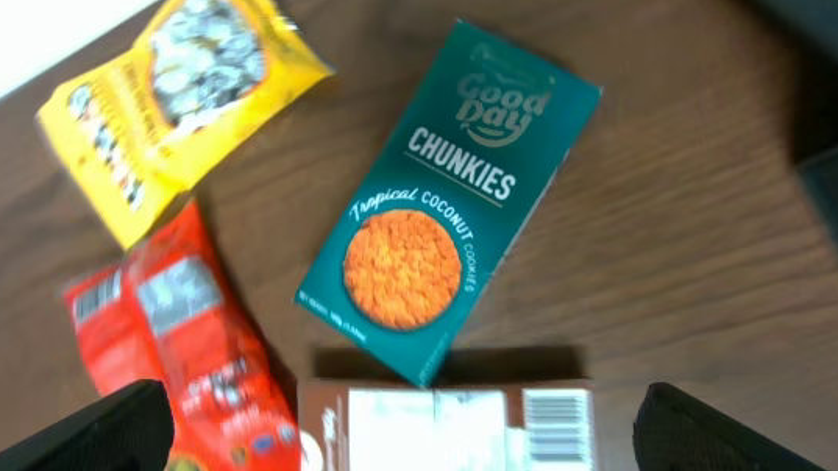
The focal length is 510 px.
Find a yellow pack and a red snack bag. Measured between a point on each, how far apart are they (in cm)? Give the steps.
Yellow pack: at (156, 113), depth ~ 29.2 cm
Red snack bag: at (161, 322), depth ~ 27.6 cm
Gap across the image ~ 11.9 cm
Depth gap = 29.2 - 27.6 = 1.6 cm
Straight-line distance = sqrt(gap across the image**2 + depth gap**2) = sqrt(11.9**2 + 1.6**2) = 12.0 cm
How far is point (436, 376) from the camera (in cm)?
27.2
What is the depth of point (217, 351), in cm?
27.2
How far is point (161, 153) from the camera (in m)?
0.291
